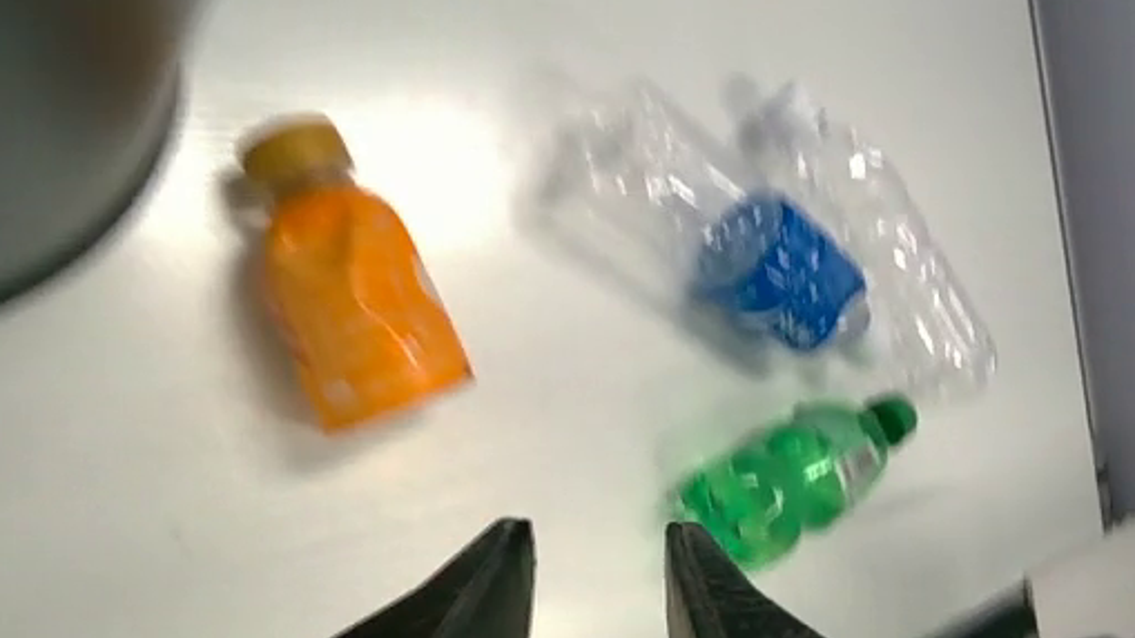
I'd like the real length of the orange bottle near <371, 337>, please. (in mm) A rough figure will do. 114mm
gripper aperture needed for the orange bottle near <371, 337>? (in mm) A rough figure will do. 57mm
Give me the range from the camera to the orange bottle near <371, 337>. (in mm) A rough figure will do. 314mm
